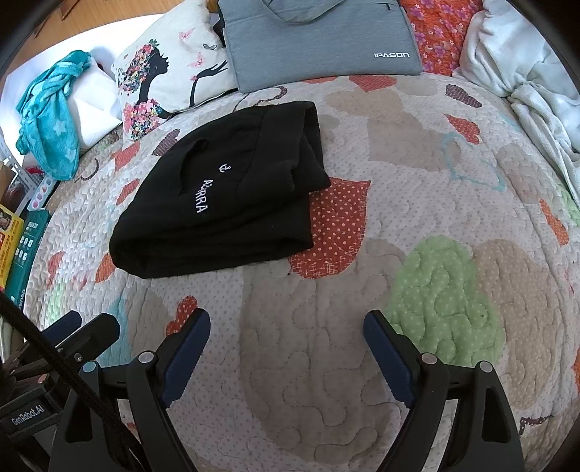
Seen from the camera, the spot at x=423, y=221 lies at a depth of 5.6 in.
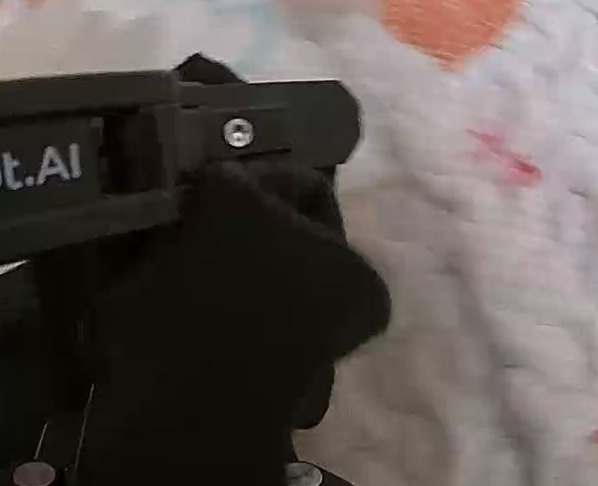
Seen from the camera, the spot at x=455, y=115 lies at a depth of 6.9 in.
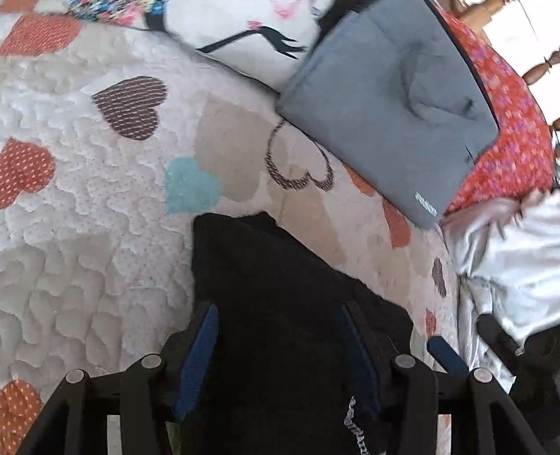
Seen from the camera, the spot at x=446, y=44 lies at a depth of 11.0 in.
